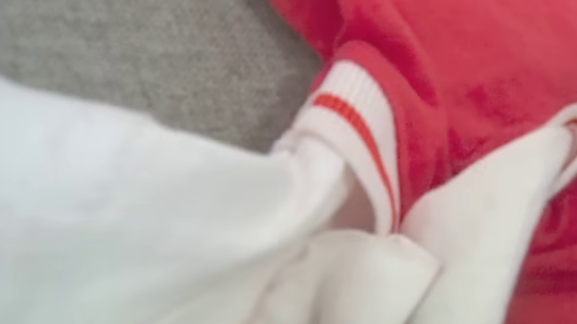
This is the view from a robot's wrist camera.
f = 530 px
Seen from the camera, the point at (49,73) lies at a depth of 92 mm.
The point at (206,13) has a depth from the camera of 111 mm.
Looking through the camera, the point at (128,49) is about 100 mm away.
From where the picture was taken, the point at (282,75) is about 113 mm away.
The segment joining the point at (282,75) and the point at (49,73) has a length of 41 mm.
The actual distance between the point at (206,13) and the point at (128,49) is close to 18 mm.
